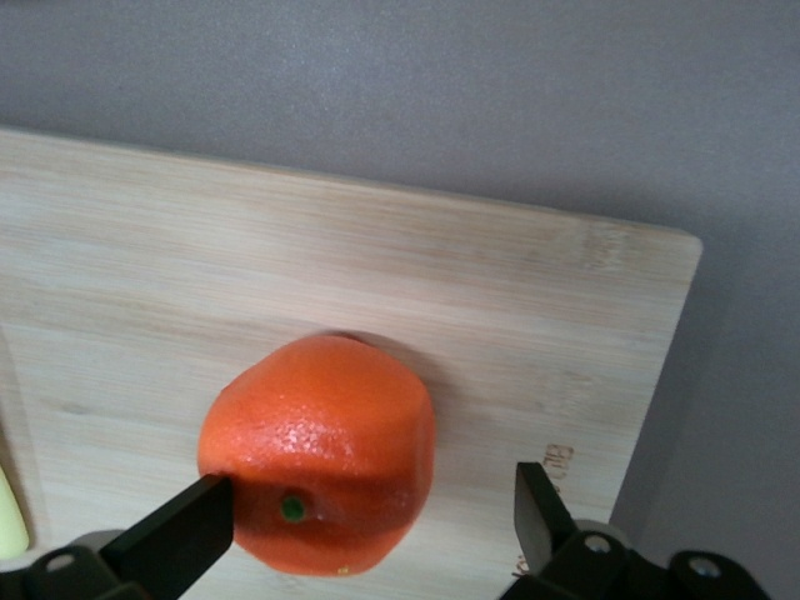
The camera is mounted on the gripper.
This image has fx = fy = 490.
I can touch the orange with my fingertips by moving 13 mm to the left, 29 mm up and 26 mm back.
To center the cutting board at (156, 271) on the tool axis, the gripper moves 80 mm to the left and 73 mm up.
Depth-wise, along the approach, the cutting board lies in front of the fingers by 18 mm.
